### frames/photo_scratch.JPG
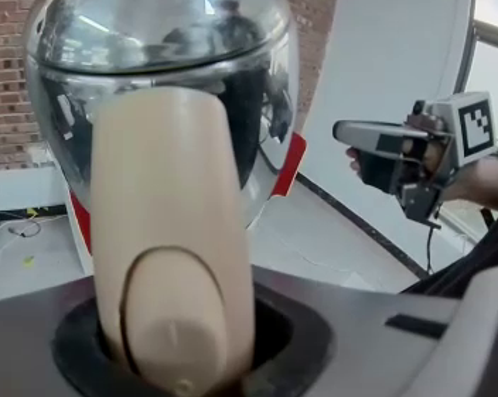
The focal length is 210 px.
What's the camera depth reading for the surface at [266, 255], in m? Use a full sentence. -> The camera's distance to the surface at [266, 255] comes out to 1.47 meters.
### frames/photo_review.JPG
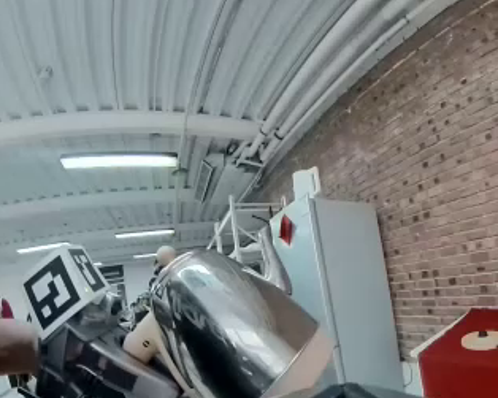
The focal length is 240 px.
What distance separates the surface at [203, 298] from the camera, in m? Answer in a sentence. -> The surface at [203, 298] lies at roughly 0.22 meters from the camera.
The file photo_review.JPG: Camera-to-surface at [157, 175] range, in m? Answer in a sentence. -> The camera is separated from the surface at [157, 175] by 3.96 meters.
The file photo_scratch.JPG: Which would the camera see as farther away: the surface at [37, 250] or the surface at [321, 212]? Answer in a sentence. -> Of the surface at [37, 250] and the surface at [321, 212], the one sitting further away is the surface at [321, 212].
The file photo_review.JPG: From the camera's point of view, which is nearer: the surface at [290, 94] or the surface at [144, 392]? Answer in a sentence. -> In the depth comparison of the surface at [290, 94] and the surface at [144, 392], the closer one is the surface at [144, 392].
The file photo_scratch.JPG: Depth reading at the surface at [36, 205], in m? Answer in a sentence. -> The estimated depth of the surface at [36, 205] from the camera is 0.90 meters.
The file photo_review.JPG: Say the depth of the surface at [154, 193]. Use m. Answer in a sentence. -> The photo places the surface at [154, 193] at a depth of 4.33 meters.
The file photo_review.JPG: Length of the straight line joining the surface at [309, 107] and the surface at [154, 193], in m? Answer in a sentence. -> A straight line from the surface at [309, 107] to the surface at [154, 193] would be 3.15 meters long.
